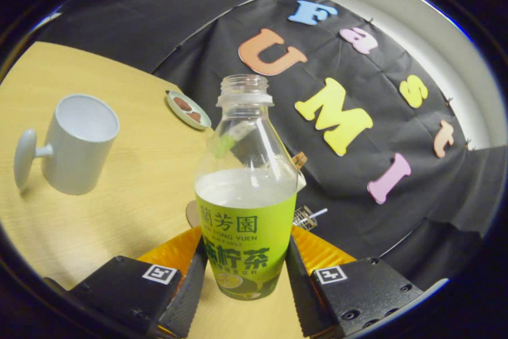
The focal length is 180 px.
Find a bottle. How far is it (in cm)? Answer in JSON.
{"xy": [247, 170], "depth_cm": 9.0}
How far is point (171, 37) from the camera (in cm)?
69.8
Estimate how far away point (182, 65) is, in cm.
80.2
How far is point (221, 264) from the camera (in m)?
0.096
